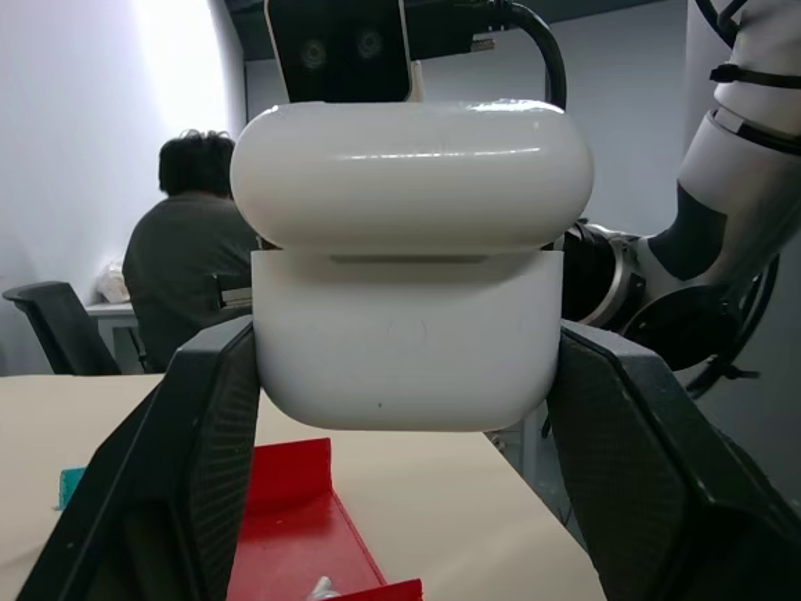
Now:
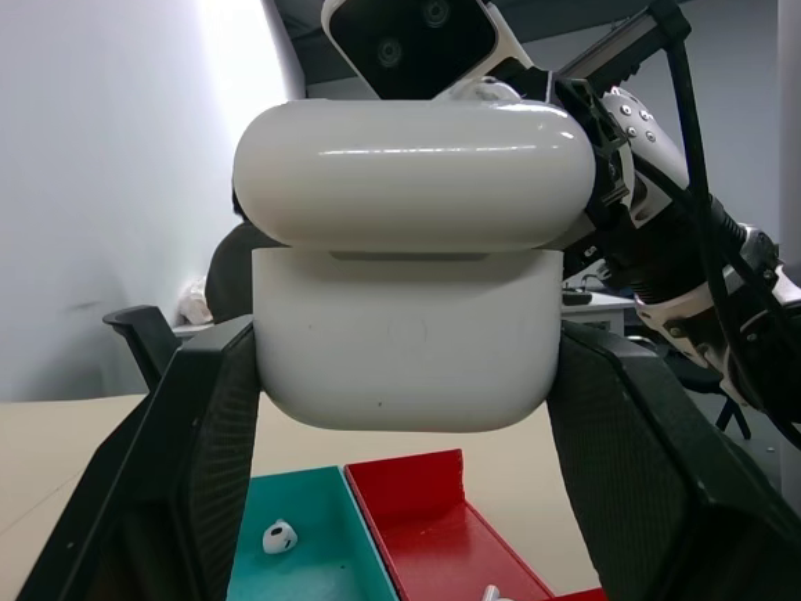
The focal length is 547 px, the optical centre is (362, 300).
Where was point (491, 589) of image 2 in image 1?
[323, 580]
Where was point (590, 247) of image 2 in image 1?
hidden
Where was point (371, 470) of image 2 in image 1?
hidden
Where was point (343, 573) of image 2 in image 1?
hidden
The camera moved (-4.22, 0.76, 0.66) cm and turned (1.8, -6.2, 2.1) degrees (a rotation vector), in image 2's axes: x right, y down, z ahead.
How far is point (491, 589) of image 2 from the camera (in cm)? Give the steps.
In image 1: (323, 580)
Lens distortion: small
Corrected for the turn = (323, 580) rotated by (-1.8, 6.2, -2.1) degrees = (393, 602)
Disparity in x = 393 − 491 = -98 px
Pixels from centre = 393 − 362 = 31 px
Depth = (focal length × move right − pixels from centre × move ahead) / disparity = (547 × (-4.22) − 31 × 0.66) / (-98) = (-2308.34 − 20.46) / (-98) = -2328.8 / (-98) = 23.8 cm
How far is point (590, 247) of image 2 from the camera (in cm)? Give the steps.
In image 1: hidden, so can't triangulate
Depth ≈ 22.2 cm
